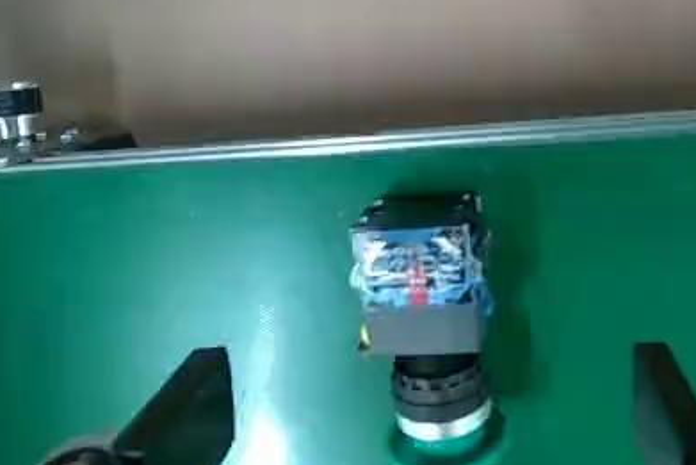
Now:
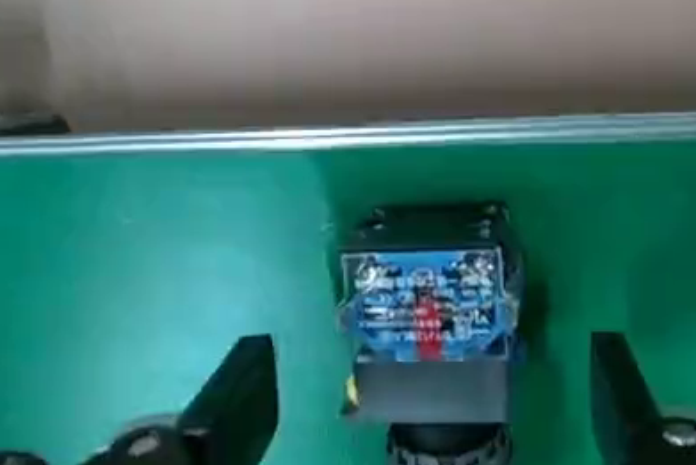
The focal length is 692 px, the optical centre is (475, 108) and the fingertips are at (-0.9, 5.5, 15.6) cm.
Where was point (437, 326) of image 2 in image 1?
[424, 283]
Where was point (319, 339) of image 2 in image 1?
[339, 296]
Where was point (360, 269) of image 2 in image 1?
[365, 244]
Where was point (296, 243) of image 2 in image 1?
[316, 226]
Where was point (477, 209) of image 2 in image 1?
[458, 196]
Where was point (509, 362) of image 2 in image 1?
[479, 307]
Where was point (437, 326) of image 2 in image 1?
[423, 283]
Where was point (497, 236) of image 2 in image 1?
[466, 216]
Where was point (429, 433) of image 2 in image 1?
[423, 362]
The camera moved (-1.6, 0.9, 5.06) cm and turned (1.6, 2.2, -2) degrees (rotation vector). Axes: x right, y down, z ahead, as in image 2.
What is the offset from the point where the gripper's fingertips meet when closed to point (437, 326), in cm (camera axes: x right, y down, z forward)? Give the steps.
Same point in image 1: (424, 283)
Lens distortion: small
Without the rotation = (424, 283) rotated by (-1.6, -2.2, 2) degrees = (390, 302)
Shift in x = 390 - 437 = -47 px
Pixels from centre = 390 - 475 = -85 px
Depth = (focal length * move right - pixels from centre * move ahead) / shift = (692 * (-1.6) - (-85) * 5.06) / (-47) = (-1107.2 - (-430.1)) / (-47) = -677.1 / (-47) = 14.4 cm
Right of the camera = (x - centre x) * depth / focal length = (437 - 475) * 14.4 / 692 = -0.8 cm
Down from the camera = (y - centre y) * depth / focal length = (326 - 108) * 14.4 / 692 = 4.5 cm
From the fingertips = (right, down, depth) - fingertips = (-0.8, 4.5, 14.4) - (-0.9, 5.5, 15.6) = (0.1, -1.0, -1.2) cm
Is that point where the fingertips would close? yes
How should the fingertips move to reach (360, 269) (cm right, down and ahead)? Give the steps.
Same point in image 1: (365, 244)
Lens distortion: small
Without the rotation = (365, 244) rotated by (-1.6, -2.2, 2) degrees = (332, 261)
Shift in x = 332 - 360 = -28 px
Pixels from centre = 332 - 475 = -143 px
Depth = (focal length * move right - pixels from centre * move ahead) / shift = (692 * (-1.6) - (-143) * 5.06) / (-28) = (-1107.2 - (-723.58)) / (-28) = -383.62 / (-28) = 13.7 cm
Right of the camera = (x - centre x) * depth / focal length = (360 - 475) * 13.7 / 692 = -2.3 cm
Down from the camera = (y - centre y) * depth / focal length = (269 - 108) * 13.7 / 692 = 3.2 cm
From the fingertips = (right, down, depth) - fingertips = (-2.3, 3.2, 13.7) - (-0.9, 5.5, 15.6) = (-1.4, -2.3, -1.9) cm
Is that point where the fingertips would close? no
